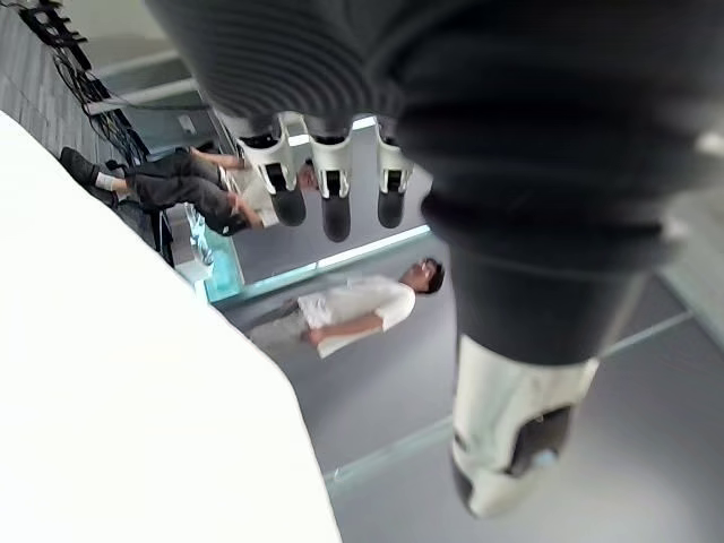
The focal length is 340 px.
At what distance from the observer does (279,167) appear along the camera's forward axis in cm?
19.0

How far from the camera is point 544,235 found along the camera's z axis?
0.07 metres

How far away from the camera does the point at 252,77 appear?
80 millimetres

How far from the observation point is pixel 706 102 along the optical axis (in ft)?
0.15

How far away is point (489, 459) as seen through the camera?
0.463ft

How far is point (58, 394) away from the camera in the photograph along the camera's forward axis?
0.14 m

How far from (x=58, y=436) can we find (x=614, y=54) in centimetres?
19.2

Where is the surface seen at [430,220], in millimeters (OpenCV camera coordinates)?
(14, -15, 81)

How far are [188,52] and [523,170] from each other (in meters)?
0.08

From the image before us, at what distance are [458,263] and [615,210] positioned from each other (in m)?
0.03

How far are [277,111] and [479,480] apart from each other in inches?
6.47

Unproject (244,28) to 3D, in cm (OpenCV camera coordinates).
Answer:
(-2.6, -5.1, 6.9)

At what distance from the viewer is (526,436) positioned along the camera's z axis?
0.13m

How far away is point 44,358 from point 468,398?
0.549 ft

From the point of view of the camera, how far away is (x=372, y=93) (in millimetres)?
73

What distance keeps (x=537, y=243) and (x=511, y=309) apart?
0.02 metres

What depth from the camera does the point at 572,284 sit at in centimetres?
6.9

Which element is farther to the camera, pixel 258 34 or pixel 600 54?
pixel 258 34

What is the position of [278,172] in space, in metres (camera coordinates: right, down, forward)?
(-0.053, -0.062, 0.194)

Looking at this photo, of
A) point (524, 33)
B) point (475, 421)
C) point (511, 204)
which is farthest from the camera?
point (475, 421)

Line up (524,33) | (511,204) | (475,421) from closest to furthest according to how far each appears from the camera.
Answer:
(524,33) → (511,204) → (475,421)

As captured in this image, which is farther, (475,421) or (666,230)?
(475,421)

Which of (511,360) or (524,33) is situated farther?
(511,360)
